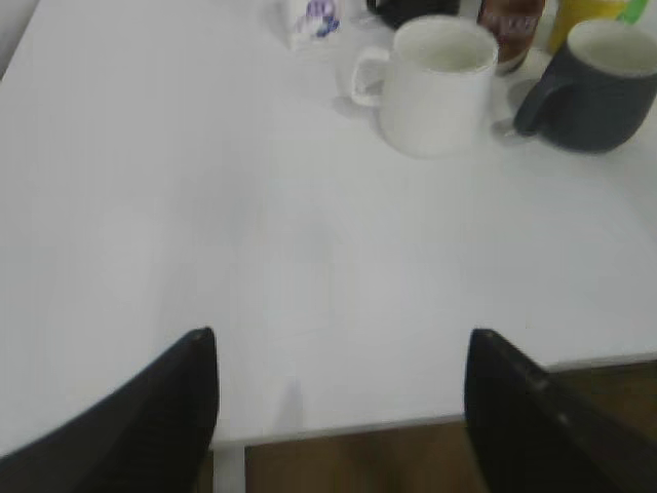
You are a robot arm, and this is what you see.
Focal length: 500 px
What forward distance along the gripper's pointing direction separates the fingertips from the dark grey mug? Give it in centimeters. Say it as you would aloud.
thirty-one centimetres
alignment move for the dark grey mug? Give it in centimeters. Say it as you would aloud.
right by twenty centimetres, up by four centimetres
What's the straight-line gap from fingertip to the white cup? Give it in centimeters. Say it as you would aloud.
thirty-one centimetres
